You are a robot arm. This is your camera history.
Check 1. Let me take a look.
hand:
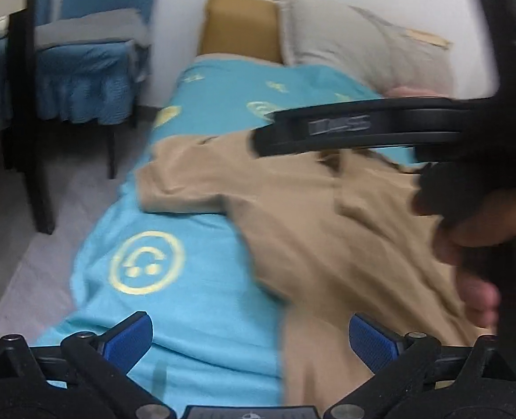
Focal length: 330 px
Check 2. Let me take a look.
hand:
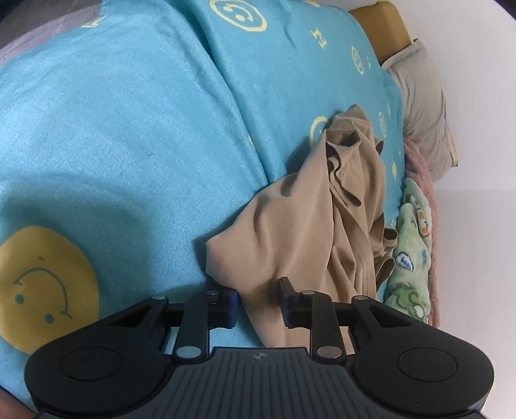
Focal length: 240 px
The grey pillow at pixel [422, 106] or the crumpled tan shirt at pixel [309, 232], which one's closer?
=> The crumpled tan shirt.
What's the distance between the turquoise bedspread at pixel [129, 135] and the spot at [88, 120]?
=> 1 inch.
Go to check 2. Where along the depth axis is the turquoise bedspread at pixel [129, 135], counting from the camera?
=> 4 inches.
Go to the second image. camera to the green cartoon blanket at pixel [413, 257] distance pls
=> 25 inches.
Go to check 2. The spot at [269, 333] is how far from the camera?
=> 6 inches.
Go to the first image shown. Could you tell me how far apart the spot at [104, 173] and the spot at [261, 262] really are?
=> 33 inches.
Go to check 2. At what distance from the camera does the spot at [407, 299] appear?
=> 22 inches.
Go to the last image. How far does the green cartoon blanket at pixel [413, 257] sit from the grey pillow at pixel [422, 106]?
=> 24 inches.
